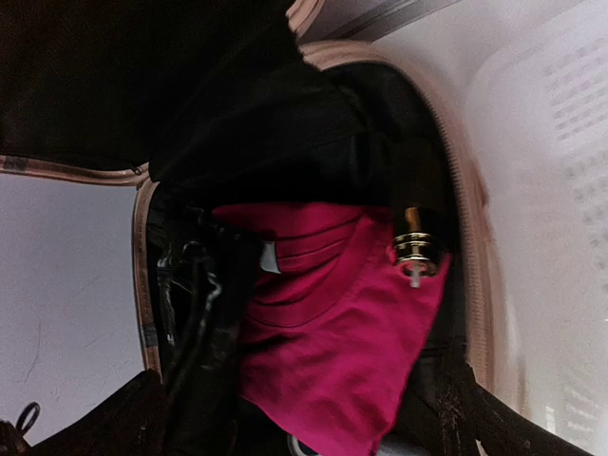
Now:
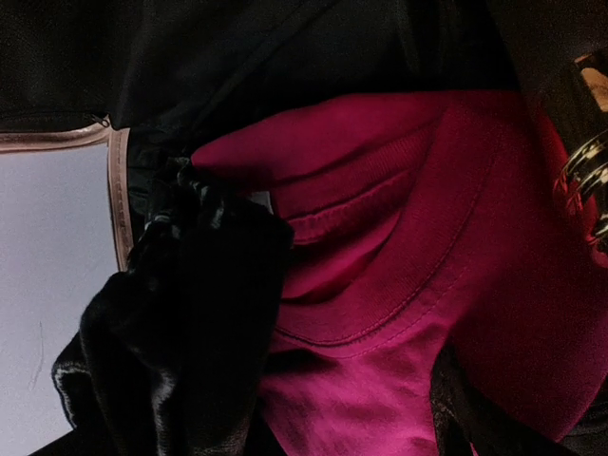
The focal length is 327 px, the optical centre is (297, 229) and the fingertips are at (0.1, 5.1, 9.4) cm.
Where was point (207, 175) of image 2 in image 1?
[223, 222]
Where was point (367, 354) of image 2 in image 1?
[320, 324]
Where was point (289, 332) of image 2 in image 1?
[273, 323]
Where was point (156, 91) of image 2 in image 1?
[193, 165]
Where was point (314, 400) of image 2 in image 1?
[285, 360]
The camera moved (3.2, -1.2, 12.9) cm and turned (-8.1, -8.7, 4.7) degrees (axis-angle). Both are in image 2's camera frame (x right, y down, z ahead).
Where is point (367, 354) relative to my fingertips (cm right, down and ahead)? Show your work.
Same point in image 1: (320, 324)
Lens distortion: small
Without the rotation = (320, 324) rotated by (8.1, 8.7, -4.7) degrees = (375, 273)
Parallax in y = 273 - 354 = -81 px
Pixels from centre = 273 - 229 = 44 px
Depth = (focal length * move down - pixels from centre * move ahead) / parallax = (327 * (-1.2) - 44 * 12.9) / (-81) = (-392.4 - 567.6) / (-81) = -960 / (-81) = 11.9 cm
Right of the camera ≈ 2.7 cm
Down from the camera ≈ 4.9 cm
Offset = (right, down, depth) - fingertips = (2.7, 4.9, 11.9) - (0.1, 5.1, 9.4) = (2.6, -0.2, 2.5) cm
Between the fingers? no
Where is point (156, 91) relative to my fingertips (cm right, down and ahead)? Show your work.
Same point in image 1: (193, 165)
Lens distortion: too large to triangulate
Depth ≈ 19.7 cm
Right of the camera ≈ -9.7 cm
Down from the camera ≈ -9.4 cm
Offset = (right, down, depth) - fingertips = (-9.7, -9.4, 19.7) - (0.1, 5.1, 9.4) = (-9.8, -14.5, 10.3) cm
Between the fingers? no
